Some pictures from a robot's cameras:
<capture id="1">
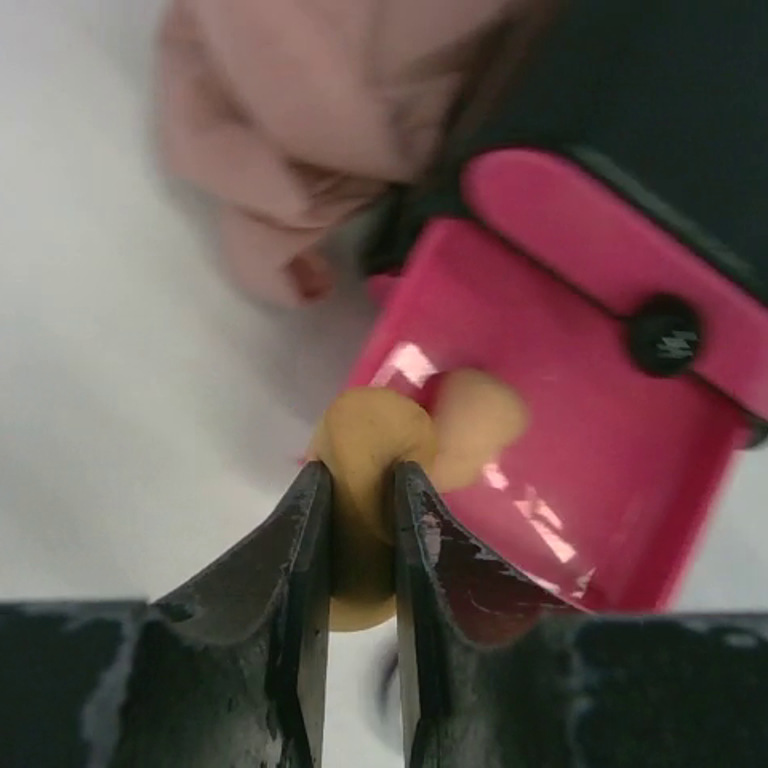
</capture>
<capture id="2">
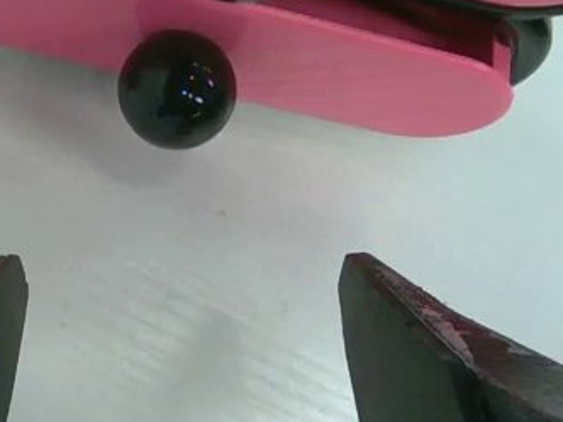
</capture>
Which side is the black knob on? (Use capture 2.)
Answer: left
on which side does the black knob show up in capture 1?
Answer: right
